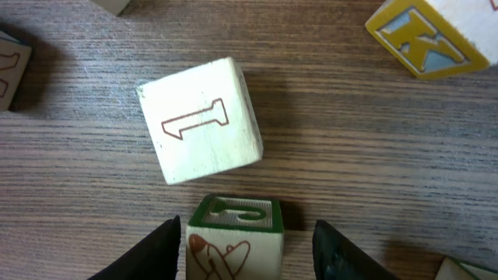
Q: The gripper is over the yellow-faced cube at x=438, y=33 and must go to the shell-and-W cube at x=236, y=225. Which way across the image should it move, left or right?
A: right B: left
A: B
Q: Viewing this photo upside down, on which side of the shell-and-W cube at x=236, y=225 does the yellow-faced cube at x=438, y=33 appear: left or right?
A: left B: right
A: A
